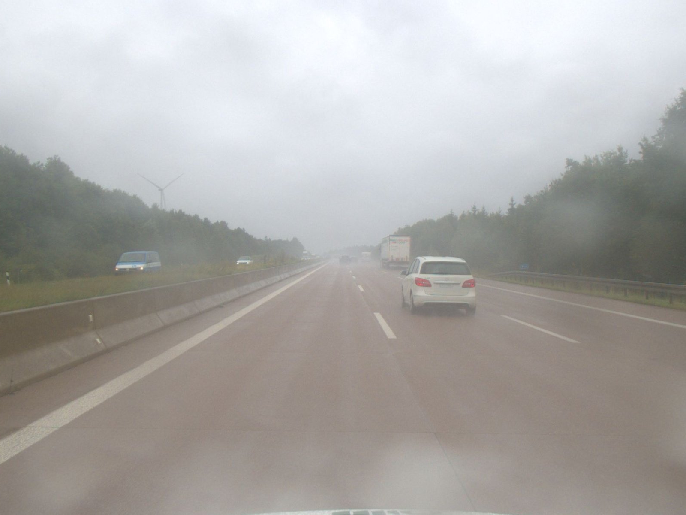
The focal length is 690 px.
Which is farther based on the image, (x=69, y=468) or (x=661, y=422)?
(x=661, y=422)

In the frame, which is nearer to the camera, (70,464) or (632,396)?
(70,464)

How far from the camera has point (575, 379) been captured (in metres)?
8.86

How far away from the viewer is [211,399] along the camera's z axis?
293 inches

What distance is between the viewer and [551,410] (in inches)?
272

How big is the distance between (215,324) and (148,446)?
9.98m

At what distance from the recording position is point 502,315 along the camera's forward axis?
16928 millimetres

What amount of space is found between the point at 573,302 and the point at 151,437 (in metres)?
21.6

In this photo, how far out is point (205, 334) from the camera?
13353 mm

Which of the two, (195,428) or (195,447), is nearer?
(195,447)

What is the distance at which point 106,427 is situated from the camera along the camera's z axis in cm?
612

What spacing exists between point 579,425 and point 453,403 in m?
1.30

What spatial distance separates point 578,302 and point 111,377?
19823mm

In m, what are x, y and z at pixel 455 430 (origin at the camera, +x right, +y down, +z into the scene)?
(1.00, 1.47, 6.17)

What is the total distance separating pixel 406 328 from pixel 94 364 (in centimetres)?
883

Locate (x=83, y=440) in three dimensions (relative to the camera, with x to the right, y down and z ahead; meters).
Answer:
(-2.15, 1.45, 5.78)

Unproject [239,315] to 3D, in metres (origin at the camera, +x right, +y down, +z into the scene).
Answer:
(-2.65, 1.42, 17.74)

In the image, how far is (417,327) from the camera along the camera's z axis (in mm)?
17090

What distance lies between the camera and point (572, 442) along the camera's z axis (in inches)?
229

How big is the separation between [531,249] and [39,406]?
44462 millimetres

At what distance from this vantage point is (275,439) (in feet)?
19.4

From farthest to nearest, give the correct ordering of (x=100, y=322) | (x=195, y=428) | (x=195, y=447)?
1. (x=100, y=322)
2. (x=195, y=428)
3. (x=195, y=447)

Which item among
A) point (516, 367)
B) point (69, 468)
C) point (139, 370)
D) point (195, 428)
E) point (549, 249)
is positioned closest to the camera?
point (69, 468)
